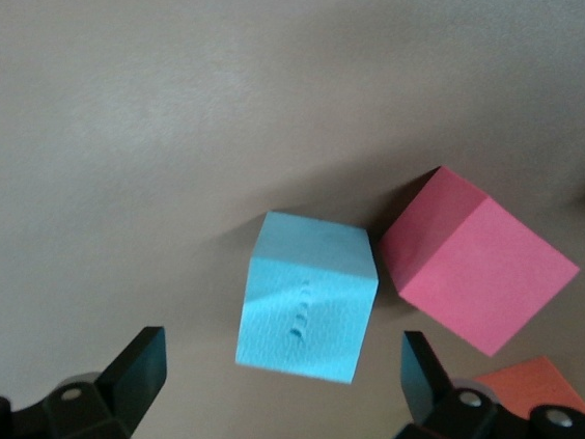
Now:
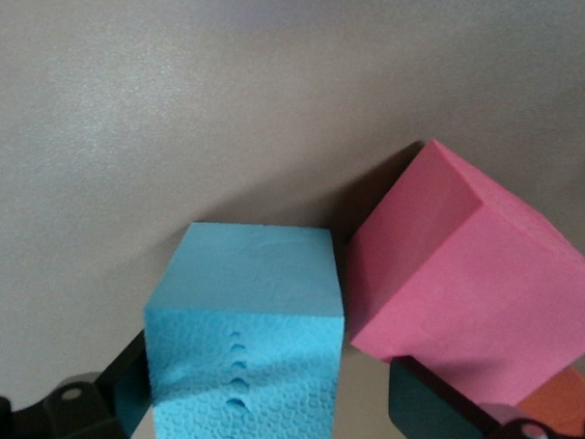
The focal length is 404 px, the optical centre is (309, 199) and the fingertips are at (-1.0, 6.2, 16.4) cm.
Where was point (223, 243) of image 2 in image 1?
[293, 226]
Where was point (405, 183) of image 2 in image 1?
[425, 192]
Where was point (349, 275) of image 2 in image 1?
[381, 259]
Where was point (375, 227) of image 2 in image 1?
[404, 223]
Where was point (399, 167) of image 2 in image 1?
[420, 185]
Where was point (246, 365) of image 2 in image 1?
[308, 306]
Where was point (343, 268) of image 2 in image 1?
[377, 255]
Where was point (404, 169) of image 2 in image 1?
[424, 185]
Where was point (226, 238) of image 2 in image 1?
[295, 224]
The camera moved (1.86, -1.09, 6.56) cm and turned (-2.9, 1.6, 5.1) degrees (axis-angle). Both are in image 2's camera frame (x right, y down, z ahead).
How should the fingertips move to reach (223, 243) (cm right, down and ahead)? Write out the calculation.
In image 1: (293, 226)
Lens distortion: small
Without the rotation = (293, 226) rotated by (2.9, -1.6, -5.1) degrees = (283, 207)
Parallax in x = 283 - 223 = 60 px
Pixels from centre = 283 - 309 = -26 px
Depth = (focal length * move right - pixels from centre * move ahead) / parallax = (404 * 1.86 - (-26) * 6.56) / 60 = (751.44 - (-170.56)) / 60 = 922 / 60 = 15.4 cm
Right of the camera = (x - centre x) * depth / focal length = (223 - 309) * 15.4 / 404 = -3.3 cm
Down from the camera = (y - centre y) * depth / focal length = (243 - 199) * 15.4 / 404 = 1.7 cm
Offset = (right, down, depth) - fingertips = (-3.3, 1.7, 15.4) - (-1.0, 6.2, 16.4) = (-2.3, -4.5, -1.0) cm
Would closing now pinch that exact spot? no
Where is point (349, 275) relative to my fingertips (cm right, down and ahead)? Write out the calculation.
In image 1: (381, 259)
Lens distortion: small
Without the rotation = (381, 259) rotated by (2.9, -1.6, -5.1) degrees = (373, 232)
Parallax in y = 232 - 275 = -43 px
Pixels from centre = 232 - 199 = 33 px
Depth = (focal length * move down - pixels from centre * move ahead) / parallax = (404 * (-1.09) - 33 * 6.56) / (-43) = (-440.36 - 216.48) / (-43) = -656.84 / (-43) = 15.3 cm
Right of the camera = (x - centre x) * depth / focal length = (349 - 309) * 15.3 / 404 = 1.5 cm
Down from the camera = (y - centre y) * depth / focal length = (275 - 199) * 15.3 / 404 = 2.9 cm
Offset = (right, down, depth) - fingertips = (1.5, 2.9, 15.3) - (-1.0, 6.2, 16.4) = (2.5, -3.3, -1.1) cm
Would closing now pinch that exact spot? no
